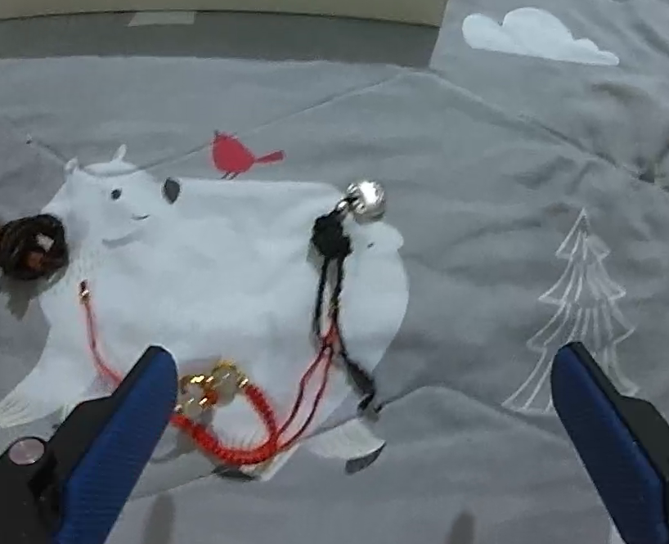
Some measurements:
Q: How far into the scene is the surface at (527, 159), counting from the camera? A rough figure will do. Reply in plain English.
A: It's about 0.19 m away.
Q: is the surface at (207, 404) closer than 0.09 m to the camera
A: no
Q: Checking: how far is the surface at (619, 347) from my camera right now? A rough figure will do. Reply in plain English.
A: Somewhere near 0.17 m.
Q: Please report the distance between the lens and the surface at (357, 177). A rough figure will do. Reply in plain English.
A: Its depth is about 0.19 m.
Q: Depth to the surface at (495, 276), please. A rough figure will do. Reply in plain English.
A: Its depth is about 0.18 m.
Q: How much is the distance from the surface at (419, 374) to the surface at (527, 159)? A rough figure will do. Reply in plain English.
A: About 0.10 m.
